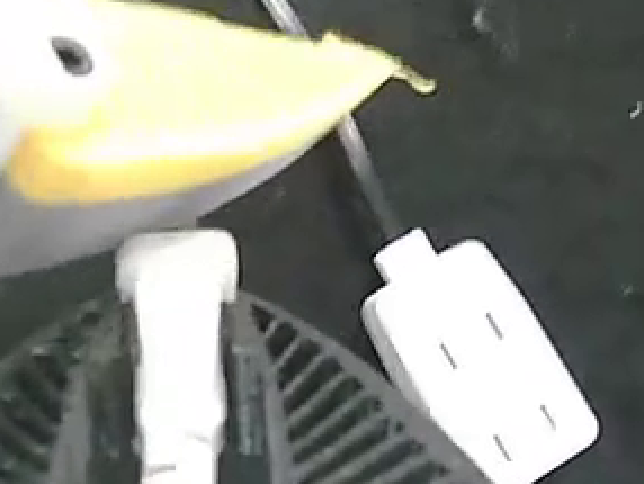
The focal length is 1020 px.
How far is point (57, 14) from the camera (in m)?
0.099
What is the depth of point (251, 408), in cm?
11.5
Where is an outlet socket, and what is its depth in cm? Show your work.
Position in the image: (485, 372)
Edge pixels: (395, 242), (546, 477)
Apparent span = √((546 − 395)² + (477 − 242)²) = 279 px
Actual span ≈ 5.7 cm
Distance = focal length × actual span ÷ apparent span = 1020 × 5.7 ÷ 279 = 20.8 cm
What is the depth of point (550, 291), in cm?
23.6
